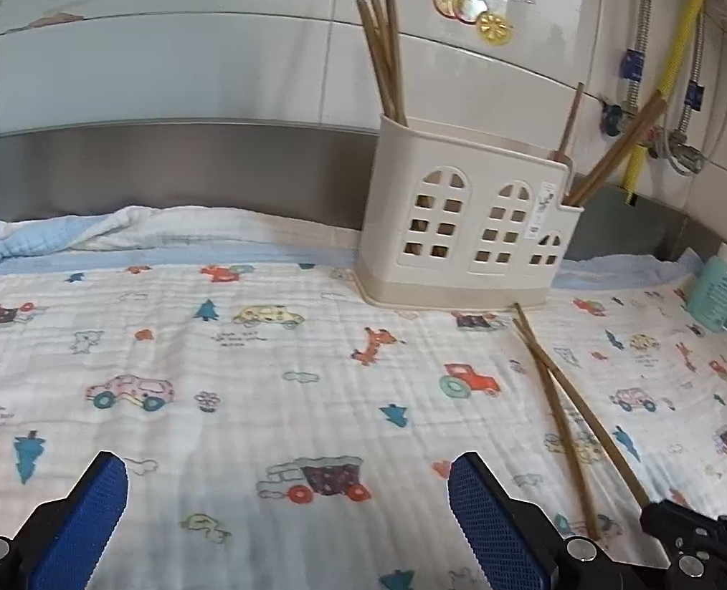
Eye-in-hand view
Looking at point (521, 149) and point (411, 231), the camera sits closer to point (411, 231).
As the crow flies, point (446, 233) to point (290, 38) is 9 inches.
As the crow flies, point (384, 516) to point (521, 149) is 13 inches.
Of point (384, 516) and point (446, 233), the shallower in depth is point (384, 516).
